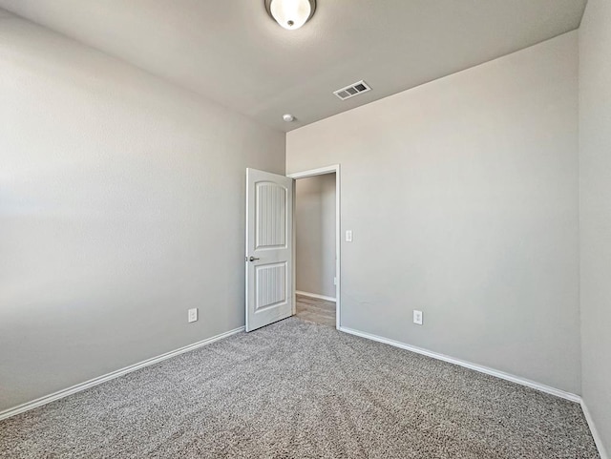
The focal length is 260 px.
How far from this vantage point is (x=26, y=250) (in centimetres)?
171

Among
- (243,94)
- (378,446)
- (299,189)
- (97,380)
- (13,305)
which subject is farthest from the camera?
(299,189)

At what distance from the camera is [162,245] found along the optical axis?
238 cm

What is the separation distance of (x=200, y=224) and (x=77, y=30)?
168 centimetres

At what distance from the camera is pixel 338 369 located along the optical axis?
219cm

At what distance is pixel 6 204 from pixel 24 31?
116cm

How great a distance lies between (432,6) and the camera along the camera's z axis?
5.32 feet

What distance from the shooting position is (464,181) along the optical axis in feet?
7.36

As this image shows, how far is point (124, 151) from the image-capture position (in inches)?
84.7

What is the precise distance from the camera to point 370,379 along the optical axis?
2.04m

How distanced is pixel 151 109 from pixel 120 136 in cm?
40

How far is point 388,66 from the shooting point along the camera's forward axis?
222cm

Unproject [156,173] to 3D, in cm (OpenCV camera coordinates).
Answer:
(-136, -51, 235)

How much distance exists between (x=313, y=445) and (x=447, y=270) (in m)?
1.74

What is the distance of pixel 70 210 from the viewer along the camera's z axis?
6.18 ft

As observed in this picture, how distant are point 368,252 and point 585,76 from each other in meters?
2.02

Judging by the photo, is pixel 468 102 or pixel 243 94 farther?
pixel 243 94

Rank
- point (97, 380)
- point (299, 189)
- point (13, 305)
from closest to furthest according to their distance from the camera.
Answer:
point (13, 305), point (97, 380), point (299, 189)

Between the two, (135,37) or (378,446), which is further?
(135,37)

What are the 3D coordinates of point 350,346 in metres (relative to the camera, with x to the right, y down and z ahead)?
(0.46, 1.19, 2.62)

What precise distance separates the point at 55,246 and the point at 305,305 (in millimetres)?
3127

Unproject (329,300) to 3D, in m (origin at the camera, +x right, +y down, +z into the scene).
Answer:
(0.42, 1.23, 4.48)
